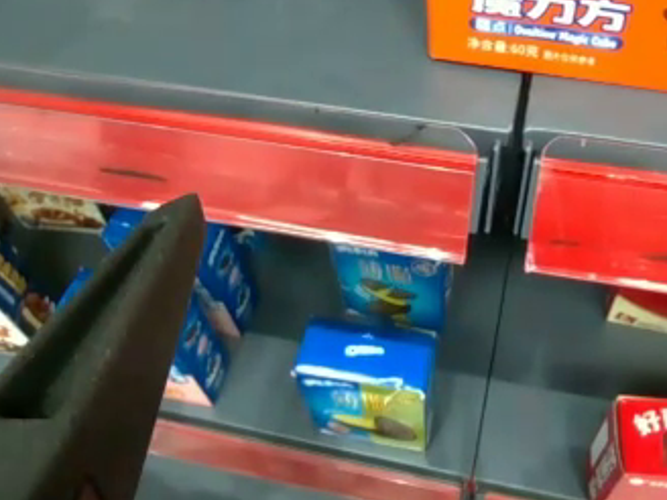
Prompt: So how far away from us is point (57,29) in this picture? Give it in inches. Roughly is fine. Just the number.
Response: 11

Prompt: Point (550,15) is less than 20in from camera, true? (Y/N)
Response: Y

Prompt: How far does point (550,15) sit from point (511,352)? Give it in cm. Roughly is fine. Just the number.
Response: 43

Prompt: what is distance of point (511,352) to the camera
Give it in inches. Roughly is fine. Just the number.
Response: 23

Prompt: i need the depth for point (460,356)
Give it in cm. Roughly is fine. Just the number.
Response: 60

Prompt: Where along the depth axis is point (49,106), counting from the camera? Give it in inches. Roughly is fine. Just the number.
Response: 10

